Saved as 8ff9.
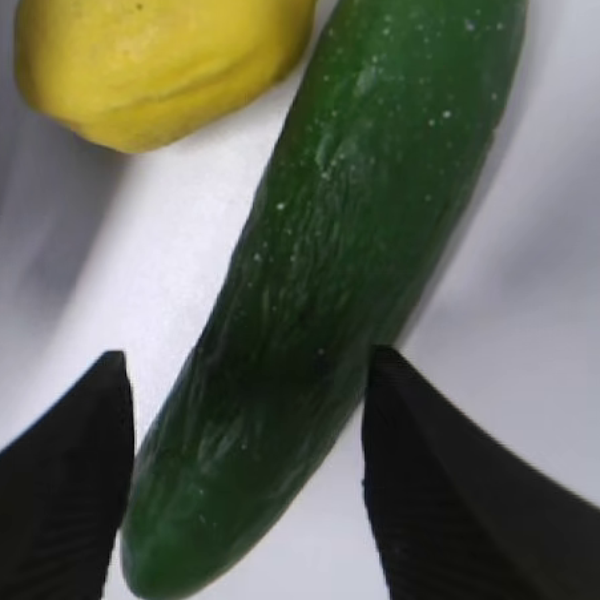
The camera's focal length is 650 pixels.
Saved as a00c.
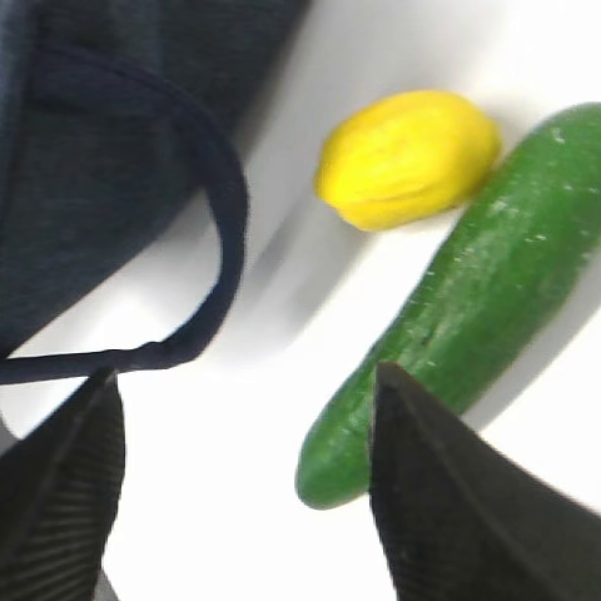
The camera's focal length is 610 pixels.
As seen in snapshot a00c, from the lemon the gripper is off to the left.
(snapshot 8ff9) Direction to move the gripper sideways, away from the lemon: right.
